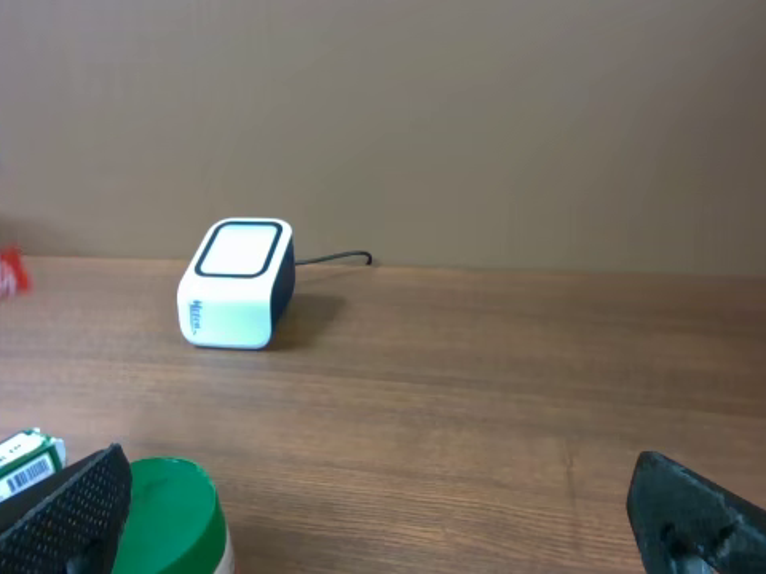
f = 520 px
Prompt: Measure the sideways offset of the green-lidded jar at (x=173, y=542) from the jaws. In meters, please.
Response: left: 0.081 meters

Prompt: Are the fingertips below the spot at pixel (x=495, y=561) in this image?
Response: no

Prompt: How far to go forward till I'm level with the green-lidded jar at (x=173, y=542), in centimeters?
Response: 6.9 centimeters

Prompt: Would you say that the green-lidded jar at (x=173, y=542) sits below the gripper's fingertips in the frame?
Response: yes

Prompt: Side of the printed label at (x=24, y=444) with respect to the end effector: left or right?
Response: left

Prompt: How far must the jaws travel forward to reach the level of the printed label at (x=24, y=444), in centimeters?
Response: 18.5 centimeters

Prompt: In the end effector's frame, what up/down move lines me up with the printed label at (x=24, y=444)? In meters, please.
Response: down: 0.159 meters

